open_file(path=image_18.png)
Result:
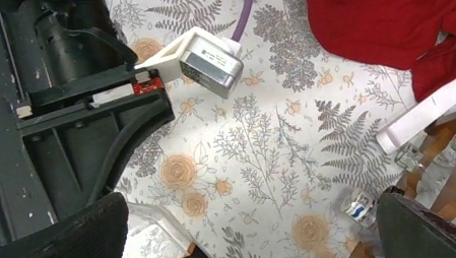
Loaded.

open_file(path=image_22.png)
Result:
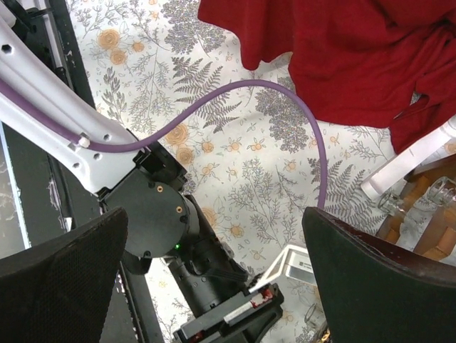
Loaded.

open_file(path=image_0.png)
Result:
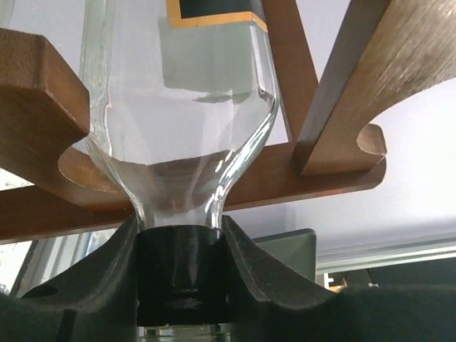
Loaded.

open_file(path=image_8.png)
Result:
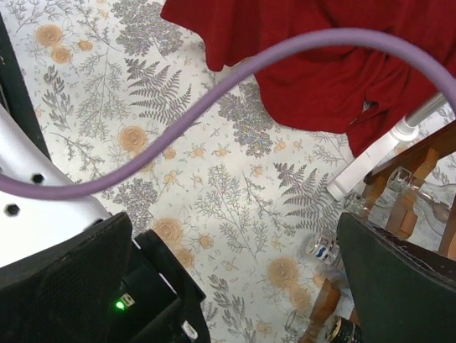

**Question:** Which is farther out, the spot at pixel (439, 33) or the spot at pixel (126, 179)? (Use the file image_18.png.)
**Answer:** The spot at pixel (439, 33)

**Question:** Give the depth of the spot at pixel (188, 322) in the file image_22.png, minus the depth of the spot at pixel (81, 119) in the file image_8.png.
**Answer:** -0.27 m

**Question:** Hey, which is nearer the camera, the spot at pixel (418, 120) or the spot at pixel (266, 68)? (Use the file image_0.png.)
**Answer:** The spot at pixel (266, 68)

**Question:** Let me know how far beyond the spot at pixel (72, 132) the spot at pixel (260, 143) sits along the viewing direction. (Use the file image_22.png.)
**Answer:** 0.26 m

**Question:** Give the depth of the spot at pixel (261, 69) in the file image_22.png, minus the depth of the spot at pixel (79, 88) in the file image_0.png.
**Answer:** 0.43 m

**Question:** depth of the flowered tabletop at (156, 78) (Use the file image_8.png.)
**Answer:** 0.58 m

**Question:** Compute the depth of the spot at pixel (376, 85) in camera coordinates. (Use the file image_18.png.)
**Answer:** 0.57 m

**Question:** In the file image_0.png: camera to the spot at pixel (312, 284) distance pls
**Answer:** 0.08 m

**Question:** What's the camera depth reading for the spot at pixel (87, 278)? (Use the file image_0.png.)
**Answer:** 0.08 m

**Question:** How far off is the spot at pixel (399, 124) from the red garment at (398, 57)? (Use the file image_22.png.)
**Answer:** 0.11 m

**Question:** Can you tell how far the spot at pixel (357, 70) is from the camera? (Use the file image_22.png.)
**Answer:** 0.50 m

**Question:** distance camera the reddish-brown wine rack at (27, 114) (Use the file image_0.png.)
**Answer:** 0.09 m

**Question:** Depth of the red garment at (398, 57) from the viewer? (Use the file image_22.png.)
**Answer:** 0.50 m

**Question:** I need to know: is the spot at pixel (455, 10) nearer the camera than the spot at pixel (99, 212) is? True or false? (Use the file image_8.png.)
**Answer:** False

